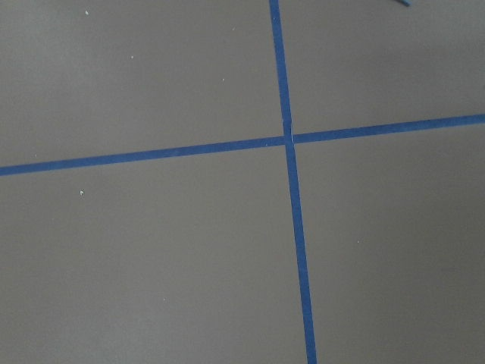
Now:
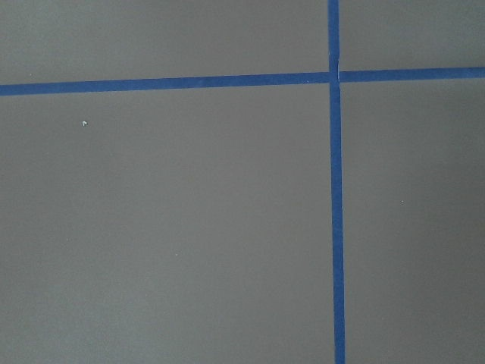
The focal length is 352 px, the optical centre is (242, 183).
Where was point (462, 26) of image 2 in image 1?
[396, 88]
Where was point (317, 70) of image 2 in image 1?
[274, 135]
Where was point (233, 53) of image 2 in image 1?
[201, 126]
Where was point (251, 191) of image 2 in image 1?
[225, 241]
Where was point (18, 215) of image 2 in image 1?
[30, 274]
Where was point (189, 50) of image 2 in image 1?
[165, 126]
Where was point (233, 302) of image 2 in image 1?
[216, 339]
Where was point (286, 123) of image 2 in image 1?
[251, 181]
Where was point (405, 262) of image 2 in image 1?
[364, 296]
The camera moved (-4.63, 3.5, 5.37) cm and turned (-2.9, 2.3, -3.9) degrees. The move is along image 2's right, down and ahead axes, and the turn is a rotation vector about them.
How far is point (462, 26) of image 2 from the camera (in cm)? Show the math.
Match in image 1: (396, 88)
Lens distortion: small
Corrected for the turn = (396, 88) rotated by (2.9, -2.3, 3.9) degrees = (388, 81)
Disparity in x = 388 − 462 = -74 px
Pixels from centre = 388 − 242 = 146 px
Depth = (focal length × move right − pixels from centre × move ahead) ÷ disparity = (352 × (-4.63) − 146 × 5.37) ÷ (-74) = (-1629.76 − 784.02) ÷ (-74) = -2413.78 ÷ (-74) = 32.6 cm
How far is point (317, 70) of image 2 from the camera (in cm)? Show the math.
Match in image 1: (274, 135)
Lens distortion: small
Corrected for the turn = (274, 135) rotated by (2.9, -2.3, 3.9) degrees = (264, 119)
Disparity in x = 264 − 317 = -53 px
Pixels from centre = 264 − 242 = 22 px
Depth = (focal length × move right − pixels from centre × move ahead) ÷ disparity = (352 × (-4.63) − 22 × 5.37) ÷ (-53) = (-1629.76 − 118.14) ÷ (-53) = -1747.9 ÷ (-53) = 33.0 cm
